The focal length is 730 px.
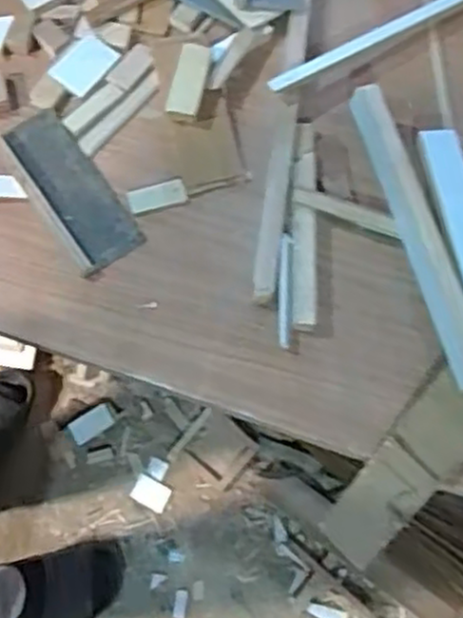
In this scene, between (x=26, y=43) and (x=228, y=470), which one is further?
(x=228, y=470)

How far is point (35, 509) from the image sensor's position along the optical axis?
1310 millimetres

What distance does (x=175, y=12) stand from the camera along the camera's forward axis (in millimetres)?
733

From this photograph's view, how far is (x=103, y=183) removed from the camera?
0.68 meters

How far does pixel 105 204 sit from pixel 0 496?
812 millimetres

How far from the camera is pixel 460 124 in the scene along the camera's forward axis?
71.1 cm

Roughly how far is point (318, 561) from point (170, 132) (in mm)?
864

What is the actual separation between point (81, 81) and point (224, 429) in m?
0.79

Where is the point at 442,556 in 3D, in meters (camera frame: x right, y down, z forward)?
(0.319, 0.372, 1.231)

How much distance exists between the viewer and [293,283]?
645 millimetres

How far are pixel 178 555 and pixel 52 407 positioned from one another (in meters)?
0.34

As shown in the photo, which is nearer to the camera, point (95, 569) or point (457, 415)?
point (457, 415)

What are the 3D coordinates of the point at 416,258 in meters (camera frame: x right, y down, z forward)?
(0.159, -0.046, 0.650)

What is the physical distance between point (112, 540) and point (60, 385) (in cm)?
28.2

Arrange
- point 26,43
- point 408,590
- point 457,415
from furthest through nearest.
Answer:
point 408,590
point 26,43
point 457,415

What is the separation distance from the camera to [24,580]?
1249 mm

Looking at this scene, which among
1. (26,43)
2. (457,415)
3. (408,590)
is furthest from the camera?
(408,590)

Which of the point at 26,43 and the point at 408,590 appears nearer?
the point at 26,43

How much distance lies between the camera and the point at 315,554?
130.1 cm

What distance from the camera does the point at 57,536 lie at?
4.263ft

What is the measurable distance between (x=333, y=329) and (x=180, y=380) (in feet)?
0.47

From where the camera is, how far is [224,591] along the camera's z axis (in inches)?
50.75

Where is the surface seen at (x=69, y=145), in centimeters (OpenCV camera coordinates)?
(-15.8, -15.9, 68.4)
